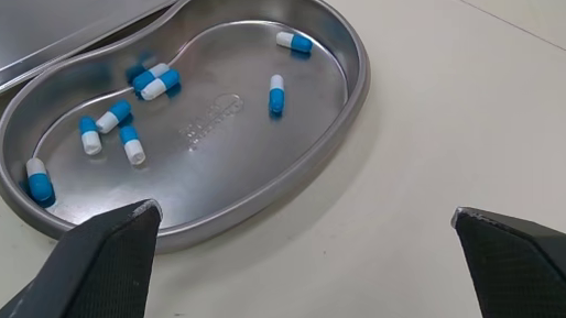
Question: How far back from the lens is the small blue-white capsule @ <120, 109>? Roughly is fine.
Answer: 20 cm.

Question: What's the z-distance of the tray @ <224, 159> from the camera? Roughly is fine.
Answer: 19 cm.

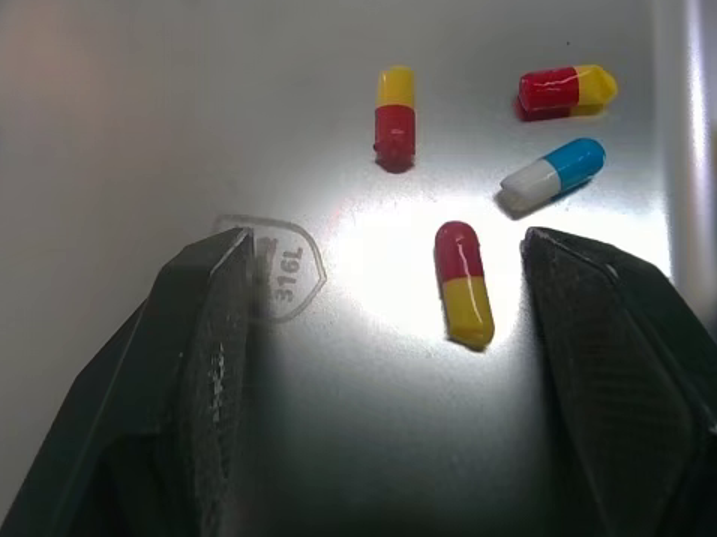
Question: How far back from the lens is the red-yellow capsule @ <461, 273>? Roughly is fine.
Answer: 10 cm.

